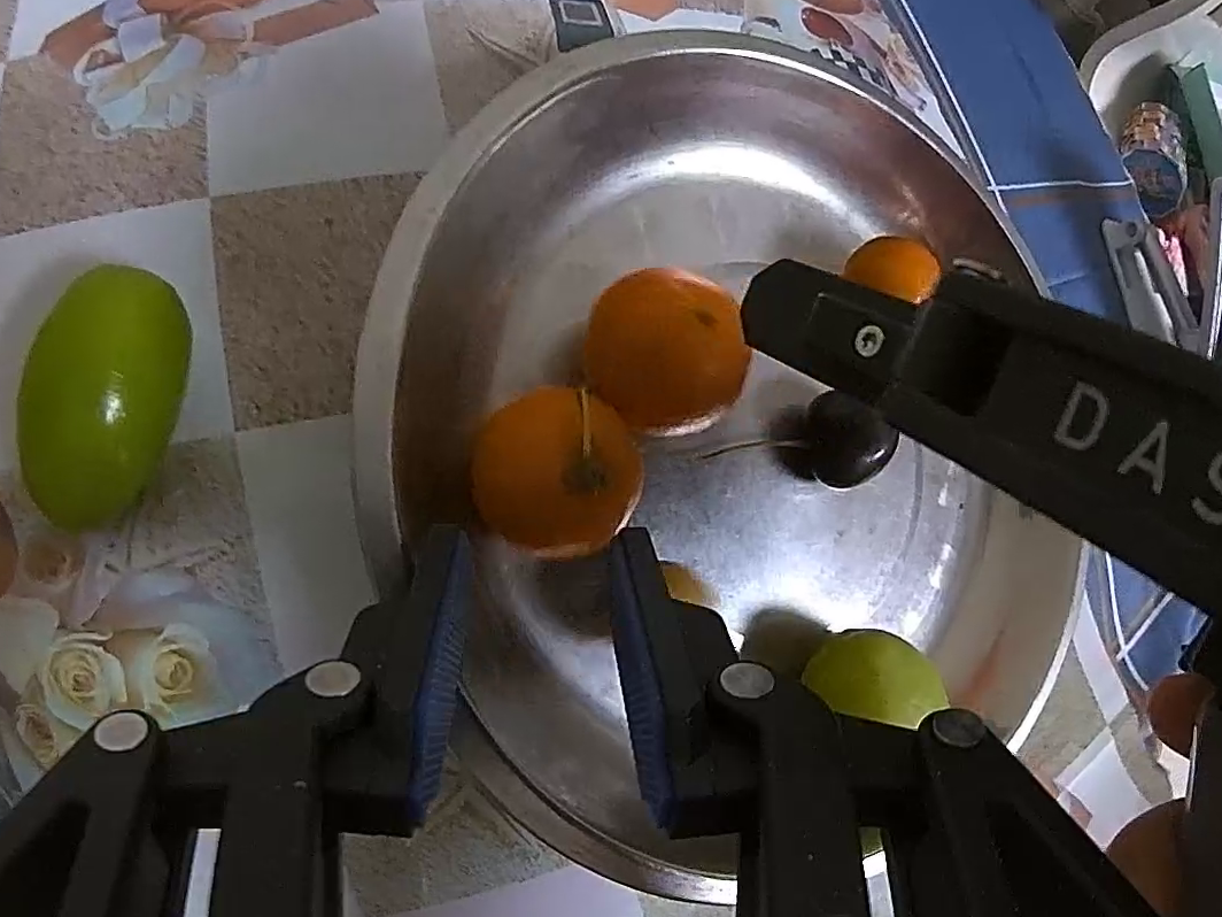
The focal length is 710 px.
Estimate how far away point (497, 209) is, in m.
0.164
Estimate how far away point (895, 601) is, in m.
0.187
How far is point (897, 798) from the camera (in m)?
0.061
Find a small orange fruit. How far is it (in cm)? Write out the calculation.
Position in the image: (559, 476)
Edges: (510, 540), (600, 401)
Size in pixels = √((600 − 510)² + (540 − 401)²) = 166 px
Actual size ≈ 3.4 cm
Distance = focal length × actual size ÷ size in pixels = 710 × 3.4 ÷ 166 = 14.5 cm
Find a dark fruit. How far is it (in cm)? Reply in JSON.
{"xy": [847, 440], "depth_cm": 17.5}
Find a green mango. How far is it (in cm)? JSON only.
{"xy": [113, 352], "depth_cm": 12.1}
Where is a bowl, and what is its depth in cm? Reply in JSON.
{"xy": [719, 154], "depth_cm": 20.3}
